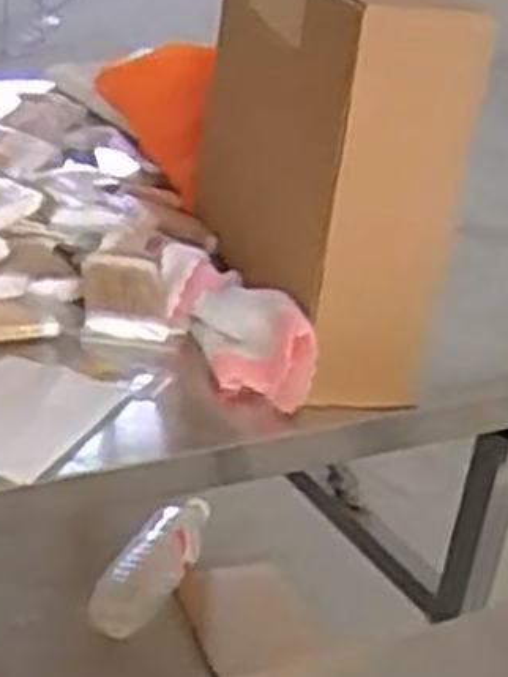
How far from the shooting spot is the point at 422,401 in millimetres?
799

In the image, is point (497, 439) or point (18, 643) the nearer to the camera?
point (497, 439)

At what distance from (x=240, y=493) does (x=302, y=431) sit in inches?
25.45

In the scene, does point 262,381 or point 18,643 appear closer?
point 262,381

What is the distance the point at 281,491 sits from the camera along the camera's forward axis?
4.544 ft

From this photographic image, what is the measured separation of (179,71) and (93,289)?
36.4cm

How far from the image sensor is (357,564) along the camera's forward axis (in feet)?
4.543

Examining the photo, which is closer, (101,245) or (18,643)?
(101,245)

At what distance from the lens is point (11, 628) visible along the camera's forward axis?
4.169 ft

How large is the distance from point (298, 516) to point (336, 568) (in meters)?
0.074

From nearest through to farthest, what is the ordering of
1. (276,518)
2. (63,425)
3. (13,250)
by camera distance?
1. (63,425)
2. (13,250)
3. (276,518)

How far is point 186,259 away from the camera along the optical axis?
875mm

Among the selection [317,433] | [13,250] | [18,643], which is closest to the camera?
[317,433]

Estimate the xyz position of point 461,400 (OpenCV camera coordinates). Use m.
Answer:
(0.144, 0.043, 0.838)

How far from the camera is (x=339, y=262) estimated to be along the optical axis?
0.735 metres

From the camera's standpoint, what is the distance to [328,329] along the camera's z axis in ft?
2.512

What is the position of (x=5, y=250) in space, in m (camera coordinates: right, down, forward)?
(-0.176, -0.063, 0.851)

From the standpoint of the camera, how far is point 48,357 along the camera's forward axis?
807 mm

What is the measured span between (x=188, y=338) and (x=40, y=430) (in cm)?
18.1

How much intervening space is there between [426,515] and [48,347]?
97.1 cm

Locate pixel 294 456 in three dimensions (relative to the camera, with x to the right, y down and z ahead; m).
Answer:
(0.027, 0.079, 0.808)

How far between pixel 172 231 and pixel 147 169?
212 mm

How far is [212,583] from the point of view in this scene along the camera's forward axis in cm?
137.3
